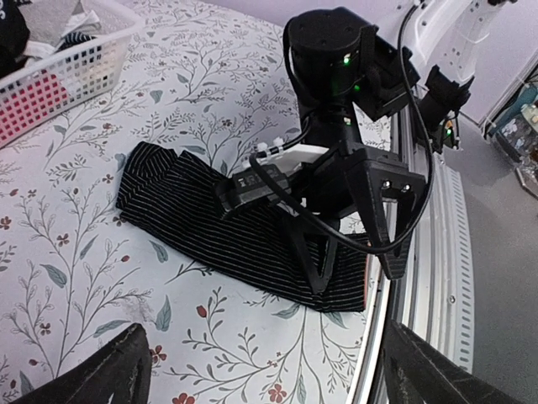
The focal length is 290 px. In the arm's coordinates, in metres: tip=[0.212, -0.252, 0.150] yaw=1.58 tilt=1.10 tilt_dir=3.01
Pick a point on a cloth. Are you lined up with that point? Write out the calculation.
Cloth: at (165, 197)
Spot straight below the gripper: (222, 364)
Gap right in the picture ≈ -0.069 m
Gap up in the picture ≈ 0.145 m
Picture right, in the arm's axes = (cos(yaw), sin(yaw)) = (cos(1.58), sin(1.58)) = (-0.009, 1.000)
Picture up, in the arm's axes = (-sin(yaw), cos(yaw)) = (-1.000, -0.009)
Move = gap right · picture right + gap up · picture up = -0.069 · (-0.009, 1.000) + 0.145 · (-1.000, -0.009) = (-0.144, -0.070) m
Target = tip + move = (0.212, -0.252) + (-0.144, -0.070) = (0.068, -0.322) m
Length of the move = √((-0.144)² + (-0.070)²) = 0.160 m
Lined up (within 0.02 m)? 0.160 ≥ 0.02, so no
